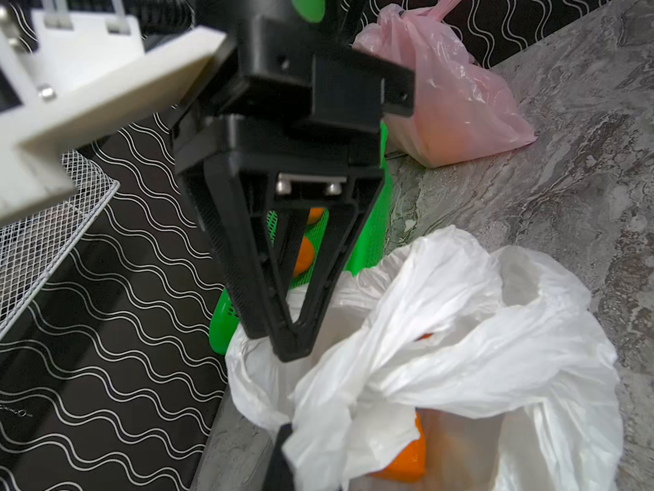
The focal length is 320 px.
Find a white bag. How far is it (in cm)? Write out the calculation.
Position in the image: (518, 355)
Edges: (249, 419), (614, 387)
Span in the image = sqrt((614 - 249)**2 + (419 - 387)**2) = 366 px
Physical span ~ 15.2 cm
Distance = focal length * physical span / span in the image = 320 * 15.2 / 366 = 13.3 cm
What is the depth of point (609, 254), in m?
0.283
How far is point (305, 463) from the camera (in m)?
0.077
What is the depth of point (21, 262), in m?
0.297
